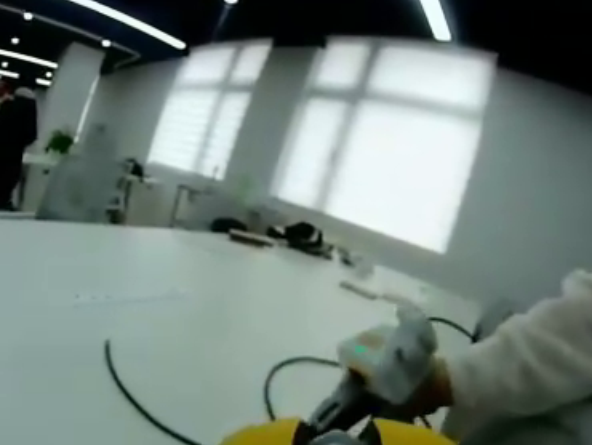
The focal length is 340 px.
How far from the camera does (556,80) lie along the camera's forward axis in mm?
1936

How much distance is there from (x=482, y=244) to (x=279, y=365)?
219.2 centimetres

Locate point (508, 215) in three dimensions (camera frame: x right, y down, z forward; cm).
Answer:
(153.1, -9.4, 212.8)

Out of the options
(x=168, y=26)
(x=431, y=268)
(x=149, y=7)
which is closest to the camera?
(x=431, y=268)

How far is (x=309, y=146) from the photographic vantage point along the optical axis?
10.016 ft

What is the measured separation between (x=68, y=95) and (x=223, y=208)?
14.855ft

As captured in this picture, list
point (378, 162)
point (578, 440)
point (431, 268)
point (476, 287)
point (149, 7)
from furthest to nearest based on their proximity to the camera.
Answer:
point (149, 7), point (378, 162), point (431, 268), point (476, 287), point (578, 440)

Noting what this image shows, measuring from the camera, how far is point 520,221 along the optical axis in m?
2.071

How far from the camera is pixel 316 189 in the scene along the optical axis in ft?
9.779

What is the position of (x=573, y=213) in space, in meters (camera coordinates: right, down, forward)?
(1.978, -0.137, 1.846)

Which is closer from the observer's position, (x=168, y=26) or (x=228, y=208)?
(x=228, y=208)

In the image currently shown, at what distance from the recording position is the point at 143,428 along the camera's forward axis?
28.7 centimetres

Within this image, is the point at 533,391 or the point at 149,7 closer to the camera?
the point at 533,391

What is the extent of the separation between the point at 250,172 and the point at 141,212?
1218 millimetres

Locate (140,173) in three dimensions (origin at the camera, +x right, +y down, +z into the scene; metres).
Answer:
(-1.775, -0.591, 3.552)

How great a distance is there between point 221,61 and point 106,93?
3161 millimetres

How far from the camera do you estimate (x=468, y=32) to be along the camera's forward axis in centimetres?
233.6

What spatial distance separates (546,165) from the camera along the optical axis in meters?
1.988

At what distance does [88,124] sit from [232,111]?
3690 millimetres

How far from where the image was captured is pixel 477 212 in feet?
7.400

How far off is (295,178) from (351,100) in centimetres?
87.8

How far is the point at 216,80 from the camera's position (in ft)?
12.421

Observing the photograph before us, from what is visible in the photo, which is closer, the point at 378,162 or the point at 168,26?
the point at 378,162
